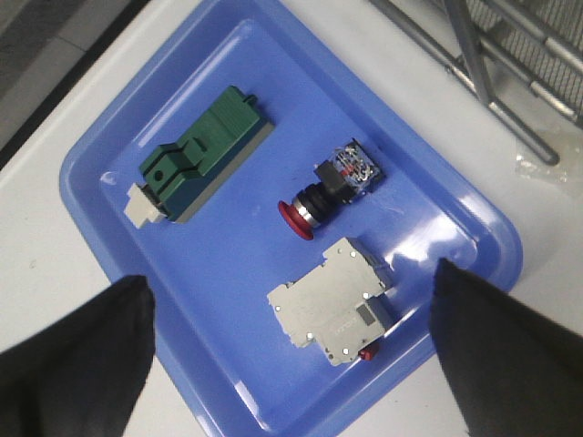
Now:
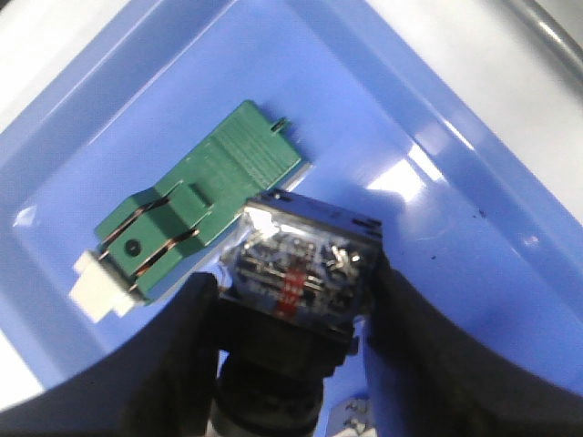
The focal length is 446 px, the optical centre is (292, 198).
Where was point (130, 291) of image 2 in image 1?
[158, 206]
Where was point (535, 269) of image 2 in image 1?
[418, 184]
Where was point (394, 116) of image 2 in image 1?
[327, 91]
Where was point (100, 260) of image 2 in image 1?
[142, 189]
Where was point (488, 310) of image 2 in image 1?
[389, 216]
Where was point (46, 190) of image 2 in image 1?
[120, 159]
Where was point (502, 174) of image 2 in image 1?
[380, 115]
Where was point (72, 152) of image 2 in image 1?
[135, 133]
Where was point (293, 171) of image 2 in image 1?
[256, 127]
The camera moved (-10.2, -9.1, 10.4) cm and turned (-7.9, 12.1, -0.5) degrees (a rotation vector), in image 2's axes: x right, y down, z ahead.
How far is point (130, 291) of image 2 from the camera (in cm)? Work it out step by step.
Same point in image 1: (158, 206)
Lens distortion: small
With the camera's turn undone = (158, 206) rotated by (7.9, -12.1, 0.5) degrees = (45, 140)
Disparity in y = 140 − 291 = -151 px
Pixels from centre = 140 − 198 = -58 px
Depth = (focal length × move down − pixels from centre × move ahead) / disparity = (446 × (-9.1) − (-58) × 10.4) / (-151) = (-4058.6 − (-603.2)) / (-151) = -3455.4 / (-151) = 22.9 cm
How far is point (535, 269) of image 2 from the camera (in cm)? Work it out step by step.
Same point in image 1: (418, 184)
Lens distortion: small
With the camera's turn undone = (418, 184) rotated by (7.9, -12.1, 0.5) degrees = (322, 124)
Disparity in x = 322 − 535 = -213 px
Pixels from centre = 322 − 292 = 30 px
Depth = (focal length × move right − pixels from centre × move ahead) / disparity = (446 × (-10.2) − 30 × 10.4) / (-213) = (-4549.2 − 312) / (-213) = -4861.2 / (-213) = 22.8 cm
